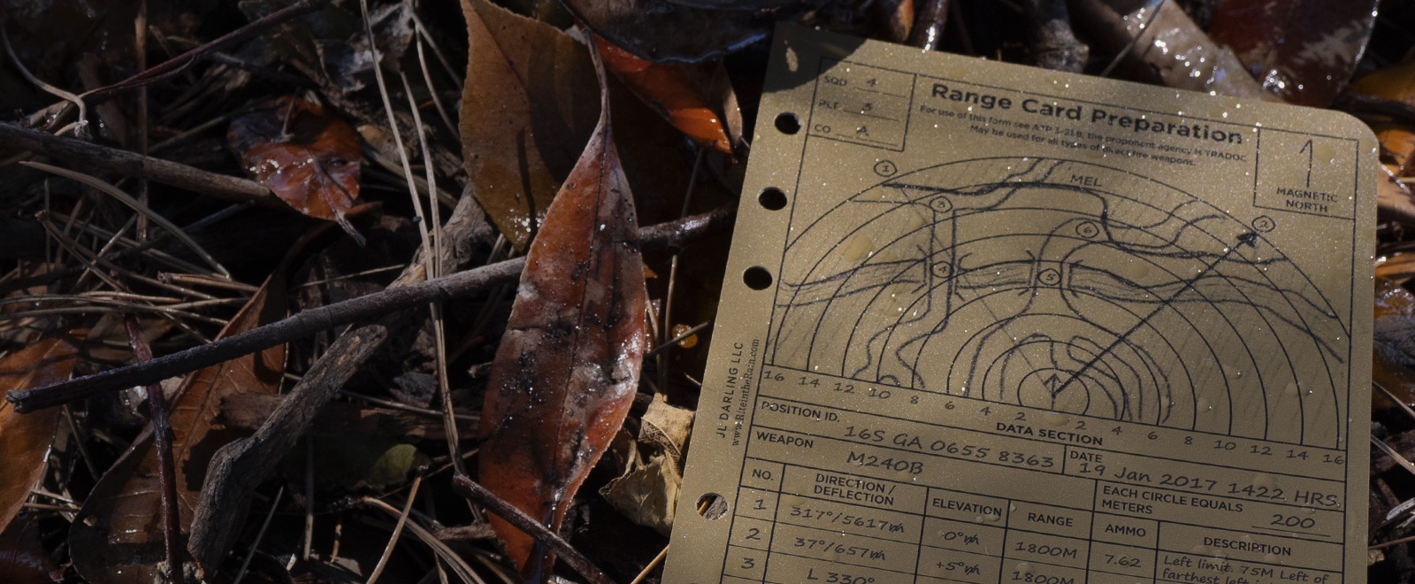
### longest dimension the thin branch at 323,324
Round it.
about 13 cm

